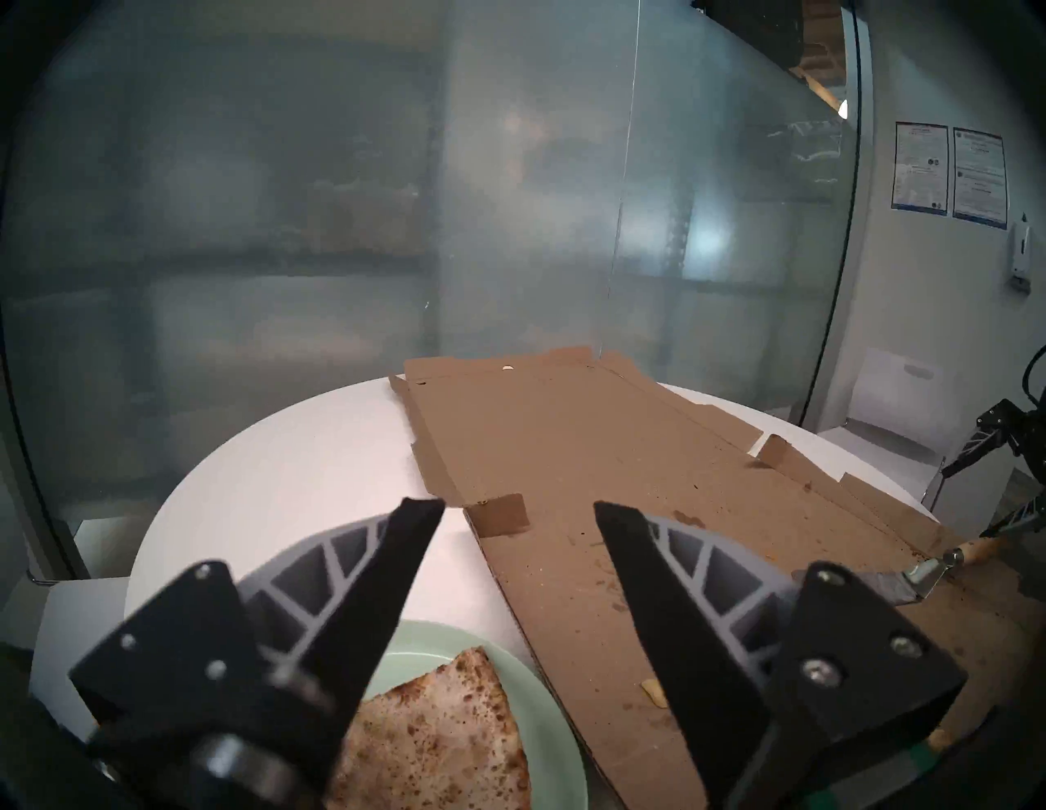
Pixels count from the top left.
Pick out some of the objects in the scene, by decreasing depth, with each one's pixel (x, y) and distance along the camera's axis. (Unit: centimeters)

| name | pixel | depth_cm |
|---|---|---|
| light green plate | [416, 648] | 23.2 |
| pizza slice | [446, 737] | 17.3 |

